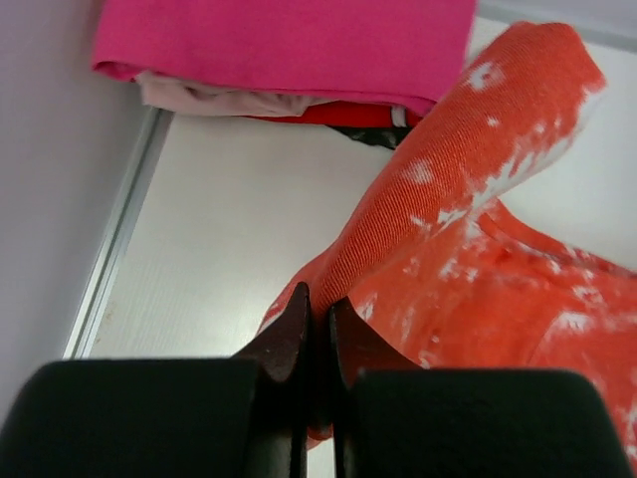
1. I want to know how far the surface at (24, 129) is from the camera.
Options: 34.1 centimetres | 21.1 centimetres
34.1 centimetres
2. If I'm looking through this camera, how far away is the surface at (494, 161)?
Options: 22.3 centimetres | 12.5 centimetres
12.5 centimetres
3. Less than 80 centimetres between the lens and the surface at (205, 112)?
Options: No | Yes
Yes
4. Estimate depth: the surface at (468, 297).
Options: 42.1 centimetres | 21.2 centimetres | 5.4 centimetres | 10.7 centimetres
42.1 centimetres
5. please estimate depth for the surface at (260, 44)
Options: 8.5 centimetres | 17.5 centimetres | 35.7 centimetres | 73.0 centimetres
35.7 centimetres
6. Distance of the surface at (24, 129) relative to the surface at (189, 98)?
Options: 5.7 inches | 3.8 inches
5.7 inches
